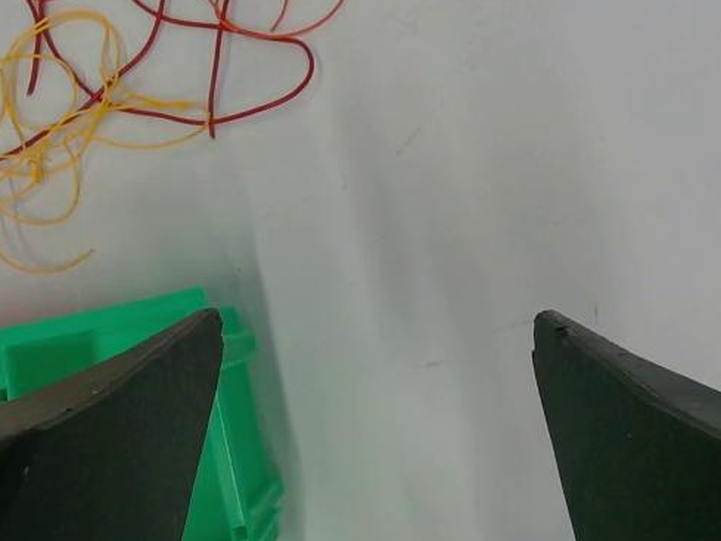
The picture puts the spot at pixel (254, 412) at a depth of 364 mm.
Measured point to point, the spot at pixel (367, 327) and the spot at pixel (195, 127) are 176 mm apart.
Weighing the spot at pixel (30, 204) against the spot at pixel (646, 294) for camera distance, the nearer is the spot at pixel (646, 294).
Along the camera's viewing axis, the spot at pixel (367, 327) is 362 mm out.
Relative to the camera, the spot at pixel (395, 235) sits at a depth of 364 mm.
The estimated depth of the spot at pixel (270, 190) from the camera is 376 mm.
